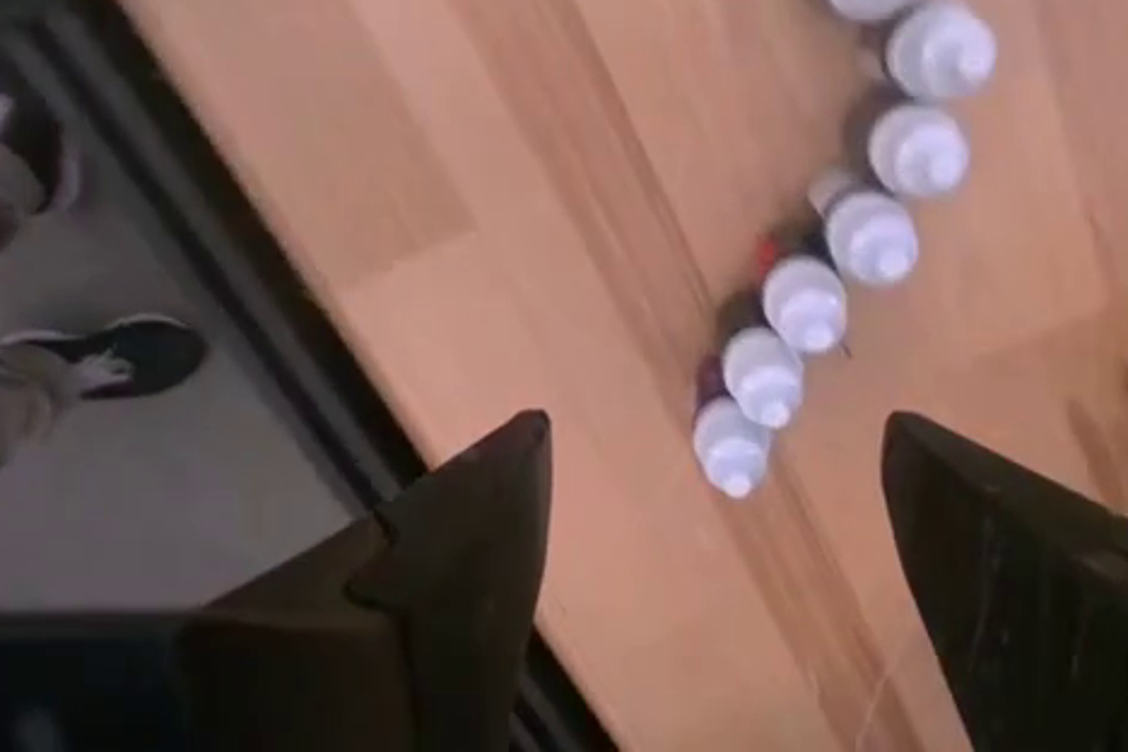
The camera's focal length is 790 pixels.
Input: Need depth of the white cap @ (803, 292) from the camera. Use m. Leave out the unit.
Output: 0.162
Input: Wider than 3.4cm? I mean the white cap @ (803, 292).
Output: No.
